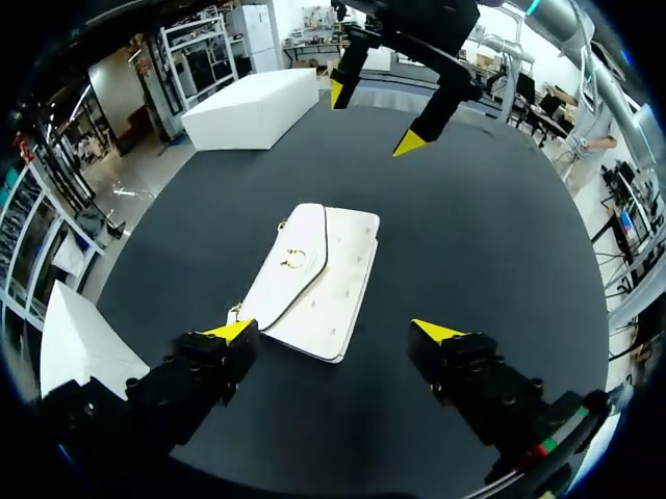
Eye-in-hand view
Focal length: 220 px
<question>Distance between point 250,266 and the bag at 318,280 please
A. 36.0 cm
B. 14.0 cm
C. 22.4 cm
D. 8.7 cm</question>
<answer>B</answer>
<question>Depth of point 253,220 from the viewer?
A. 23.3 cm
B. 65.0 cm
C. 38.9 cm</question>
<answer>C</answer>
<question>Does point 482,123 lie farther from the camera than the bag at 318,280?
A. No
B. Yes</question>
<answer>B</answer>
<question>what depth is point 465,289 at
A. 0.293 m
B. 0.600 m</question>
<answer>A</answer>
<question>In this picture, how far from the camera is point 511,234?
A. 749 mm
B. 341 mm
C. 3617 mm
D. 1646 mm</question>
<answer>B</answer>
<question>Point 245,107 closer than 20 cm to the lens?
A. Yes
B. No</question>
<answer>B</answer>
